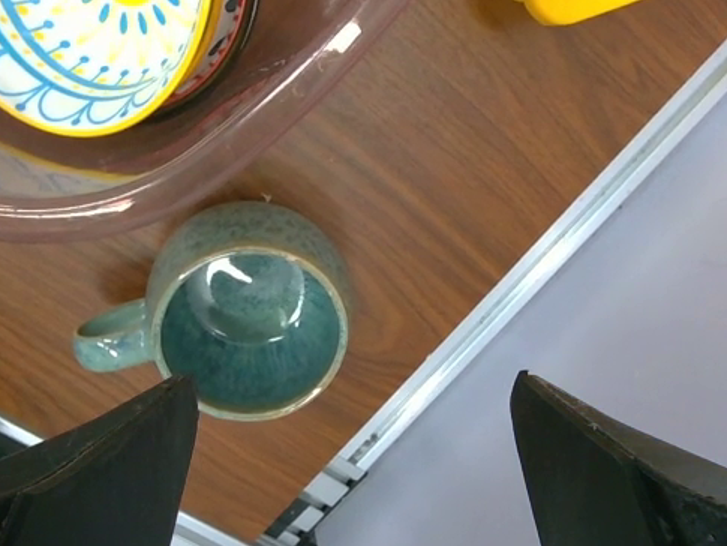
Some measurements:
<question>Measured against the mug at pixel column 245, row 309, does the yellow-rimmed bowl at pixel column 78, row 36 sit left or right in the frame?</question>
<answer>left</answer>
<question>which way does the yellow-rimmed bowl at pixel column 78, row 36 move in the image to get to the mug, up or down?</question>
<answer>down</answer>
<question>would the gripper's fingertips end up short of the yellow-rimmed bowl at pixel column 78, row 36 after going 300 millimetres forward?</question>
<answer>no</answer>
